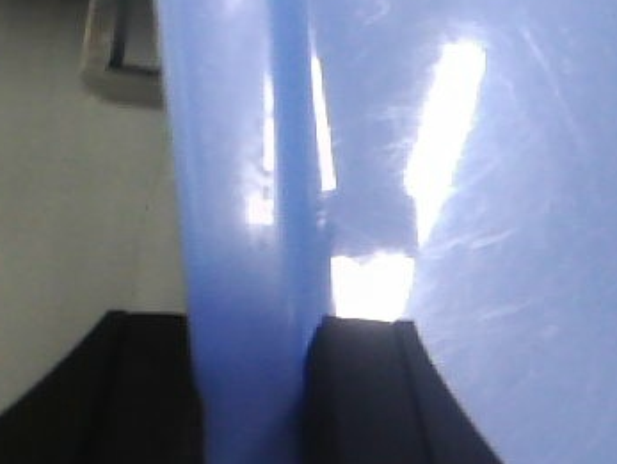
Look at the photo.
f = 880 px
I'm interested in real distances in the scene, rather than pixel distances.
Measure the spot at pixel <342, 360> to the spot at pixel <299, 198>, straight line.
In the real scene, the spot at pixel <342, 360> and the spot at pixel <299, 198> are separated by 5.8 centimeters, point to point.
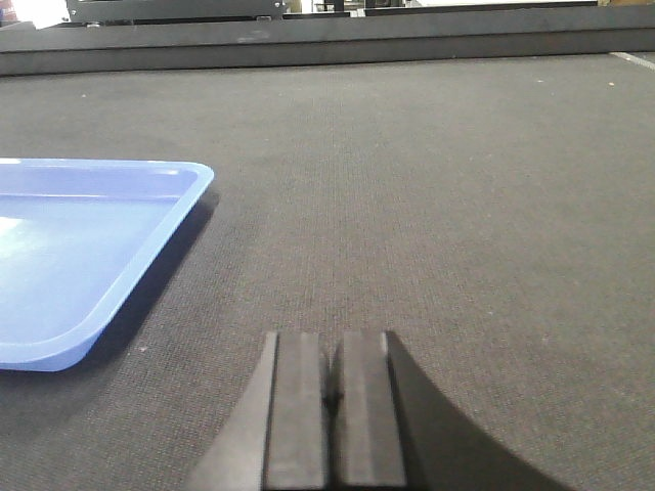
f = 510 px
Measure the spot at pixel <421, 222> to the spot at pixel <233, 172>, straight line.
In the real scene, the spot at pixel <421, 222> and the spot at pixel <233, 172> are separated by 21.5 centimeters, point to point.
